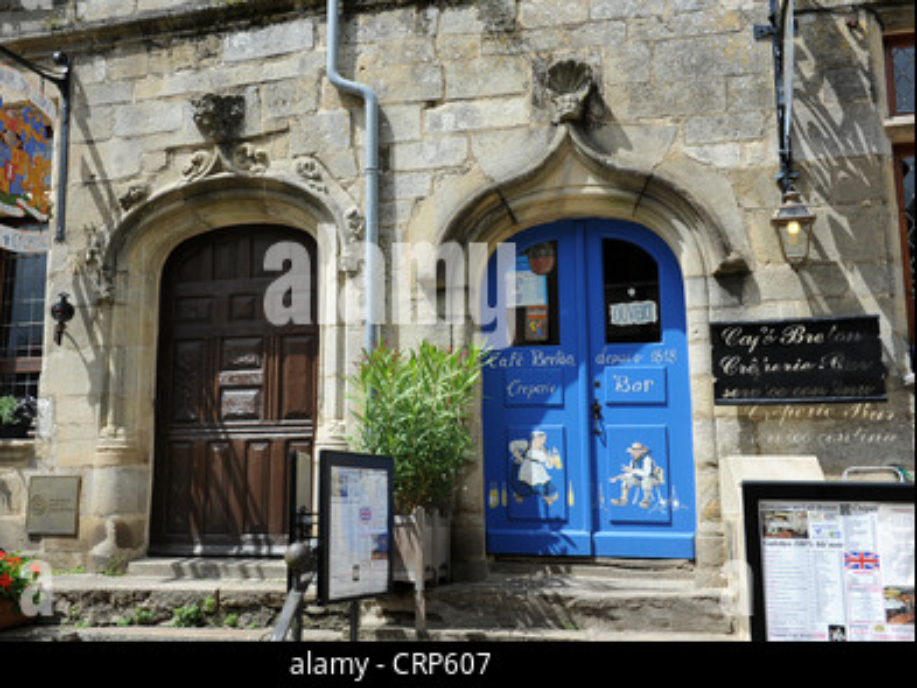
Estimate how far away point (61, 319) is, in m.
6.637
